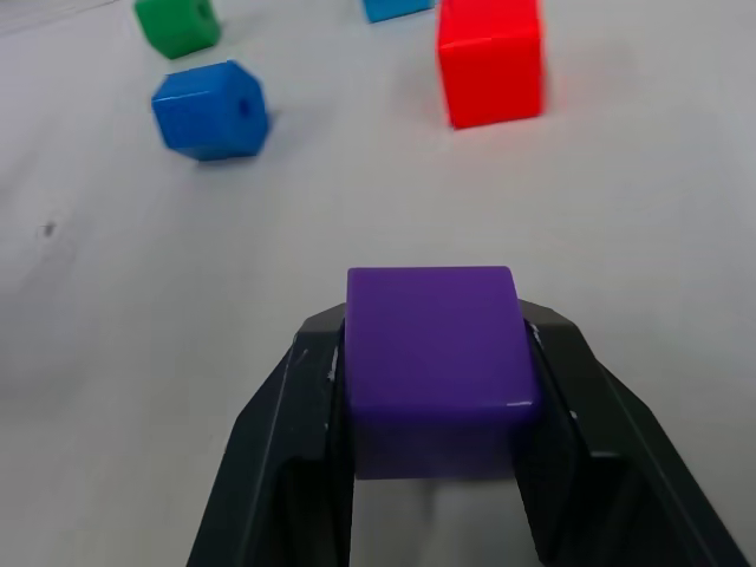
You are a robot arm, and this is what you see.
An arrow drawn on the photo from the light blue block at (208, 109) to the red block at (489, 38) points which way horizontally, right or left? right
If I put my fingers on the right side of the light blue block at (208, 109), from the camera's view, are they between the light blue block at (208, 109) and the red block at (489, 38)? yes
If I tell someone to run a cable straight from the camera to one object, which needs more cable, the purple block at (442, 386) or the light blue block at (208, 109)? the light blue block
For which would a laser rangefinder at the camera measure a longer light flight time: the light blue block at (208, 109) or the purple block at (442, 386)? the light blue block
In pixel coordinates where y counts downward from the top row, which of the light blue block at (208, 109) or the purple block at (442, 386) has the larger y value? the purple block
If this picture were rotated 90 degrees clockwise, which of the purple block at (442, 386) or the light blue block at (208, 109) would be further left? the purple block
